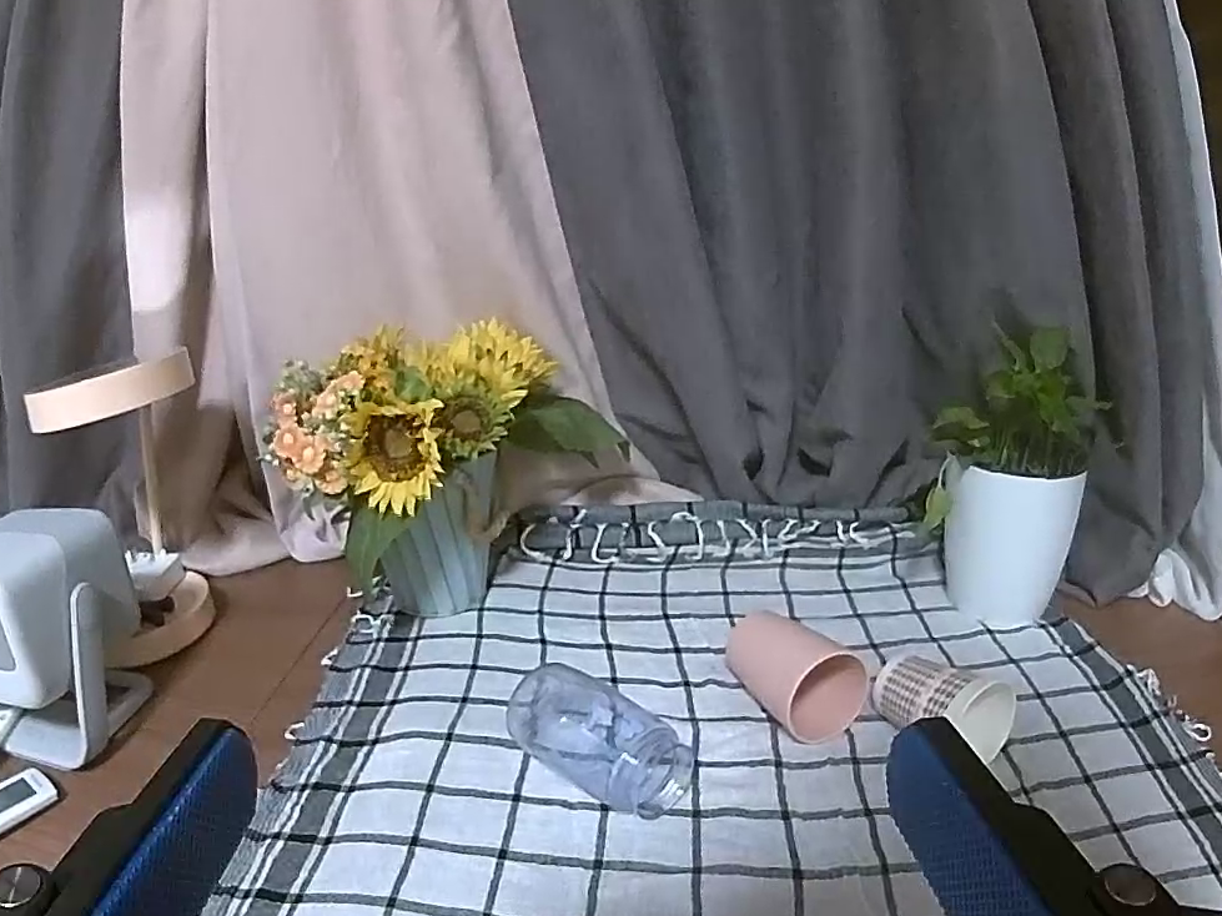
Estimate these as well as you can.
If you ran np.fliplr on the photo, which side would the white potted plant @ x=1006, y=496 appear on, left or right?
Left.

From the camera's view, does putting your hand on the left side of the white potted plant and pushing move the white potted plant toward the pink cup @ x=791, y=670?
No.

If each object's y is its pixel distance from the top edge of the image, which is farther from zero, the patterned paper cup @ x=916, y=687 or the white potted plant?
The patterned paper cup.

Suppose the patterned paper cup @ x=916, y=687 were placed in the sunflower vase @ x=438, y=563's spot. Would it appear smaller in the camera image than it does now?
Yes.

If a flash went off at the camera, which object would its light reach last, the patterned paper cup @ x=916, y=687 or the sunflower vase?
The sunflower vase.

Were the wrist camera rolled upside down about its lens axis, would the sunflower vase show up to the right or left of the pink cup @ x=791, y=670?
Right.

